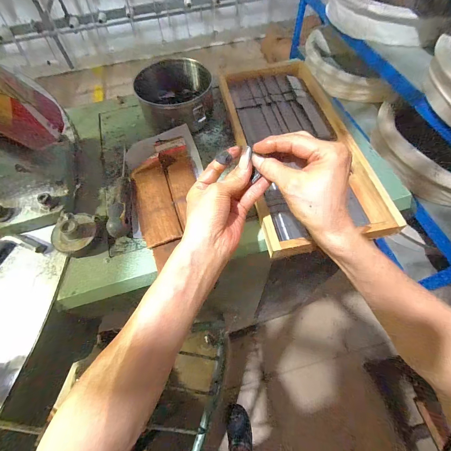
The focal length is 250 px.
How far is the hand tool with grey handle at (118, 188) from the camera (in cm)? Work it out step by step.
Opposite edges: (123, 148), (118, 238)
Real span ≈ 15.1 cm
Apparent span = √((123 - 118)² + (238 - 148)²) = 90 px
Distance = focal length · real span / apparent span = 250 · 15.1 / 90 = 41.9 cm
